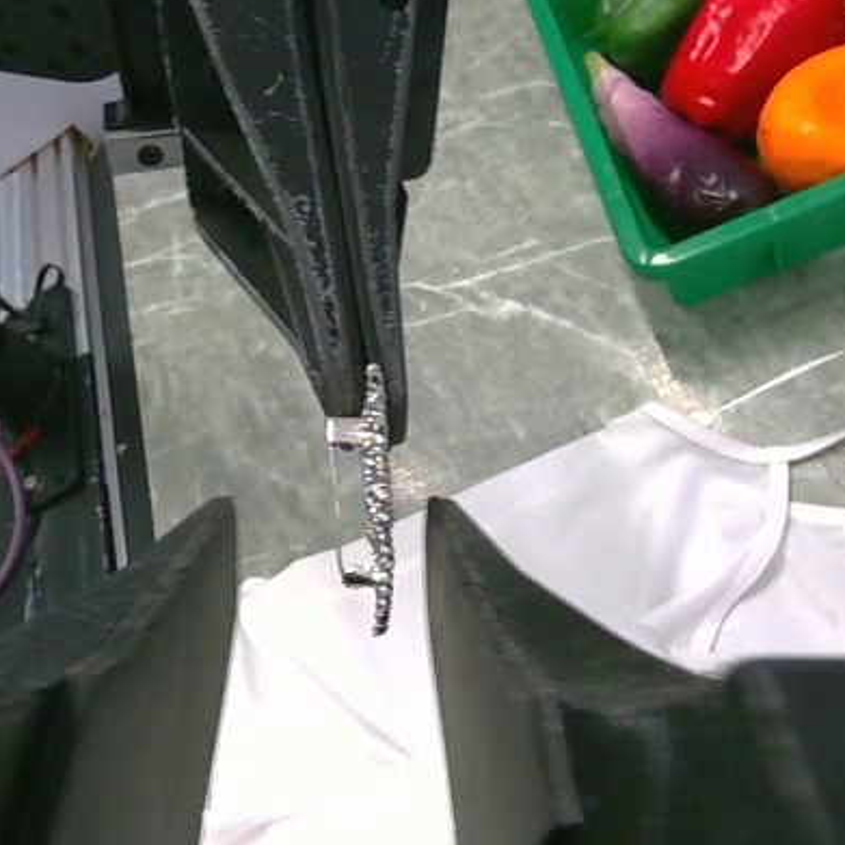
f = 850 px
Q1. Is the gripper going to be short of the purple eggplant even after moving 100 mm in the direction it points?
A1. yes

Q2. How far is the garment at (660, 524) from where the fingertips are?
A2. 285 mm

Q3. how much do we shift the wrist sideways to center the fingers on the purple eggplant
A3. right 170 mm

